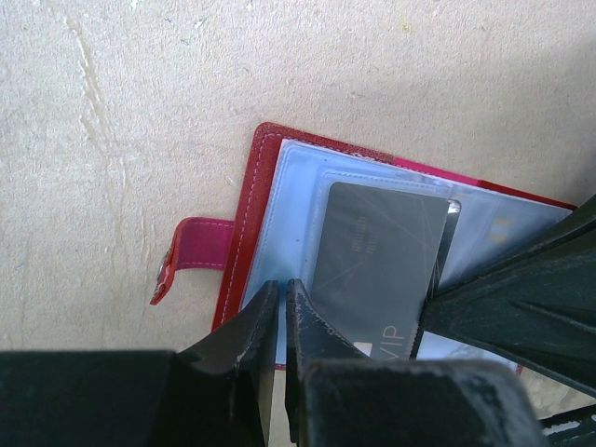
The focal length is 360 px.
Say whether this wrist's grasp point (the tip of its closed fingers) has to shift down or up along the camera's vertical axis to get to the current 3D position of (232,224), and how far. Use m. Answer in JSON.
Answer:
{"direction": "up", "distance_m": 0.026}

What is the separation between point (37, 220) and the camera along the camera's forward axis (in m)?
0.134

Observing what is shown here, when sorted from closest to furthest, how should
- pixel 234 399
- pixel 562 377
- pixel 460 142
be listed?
1. pixel 234 399
2. pixel 562 377
3. pixel 460 142

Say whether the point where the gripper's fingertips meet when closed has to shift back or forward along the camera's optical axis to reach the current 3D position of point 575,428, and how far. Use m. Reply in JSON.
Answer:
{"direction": "forward", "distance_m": 0.059}

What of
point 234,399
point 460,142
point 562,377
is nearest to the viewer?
point 234,399

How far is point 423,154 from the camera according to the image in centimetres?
15.8

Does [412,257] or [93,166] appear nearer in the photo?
[93,166]

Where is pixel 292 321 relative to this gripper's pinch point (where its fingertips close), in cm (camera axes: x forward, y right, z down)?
(-4.9, 0.6, 0.1)

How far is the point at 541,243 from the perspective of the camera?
0.469ft

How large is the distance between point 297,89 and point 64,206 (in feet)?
0.326

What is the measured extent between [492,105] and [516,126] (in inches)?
0.63

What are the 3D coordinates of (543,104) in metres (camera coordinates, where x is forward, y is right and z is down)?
(0.164, 0.110, -0.056)

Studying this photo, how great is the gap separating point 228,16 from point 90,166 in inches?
2.98

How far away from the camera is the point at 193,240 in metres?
0.145

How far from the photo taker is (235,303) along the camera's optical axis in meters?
0.153

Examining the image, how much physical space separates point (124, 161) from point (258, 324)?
0.085 meters

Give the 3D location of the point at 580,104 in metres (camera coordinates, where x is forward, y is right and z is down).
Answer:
(0.167, 0.130, -0.057)

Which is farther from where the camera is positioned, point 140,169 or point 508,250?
point 508,250

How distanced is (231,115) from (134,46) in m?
0.041

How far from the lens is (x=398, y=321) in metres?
0.166

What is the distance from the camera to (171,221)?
0.144m

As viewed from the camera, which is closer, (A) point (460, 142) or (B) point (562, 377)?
(B) point (562, 377)

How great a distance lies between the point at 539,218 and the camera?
0.555 feet

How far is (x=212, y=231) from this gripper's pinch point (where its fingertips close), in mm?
36

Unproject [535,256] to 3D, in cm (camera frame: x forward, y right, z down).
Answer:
(14.0, 9.1, 1.2)

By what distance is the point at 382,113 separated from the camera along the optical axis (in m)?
0.151
